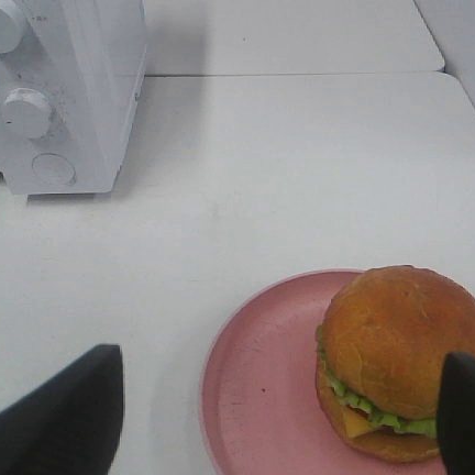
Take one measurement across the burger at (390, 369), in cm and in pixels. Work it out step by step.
Real span ≈ 11.7 cm
Edges: (339, 434), (458, 285)
Span in pixels = √((458 - 339)² + (434 - 285)²) = 191 px
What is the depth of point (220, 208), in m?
0.52
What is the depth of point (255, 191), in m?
0.54
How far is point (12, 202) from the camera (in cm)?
52.4
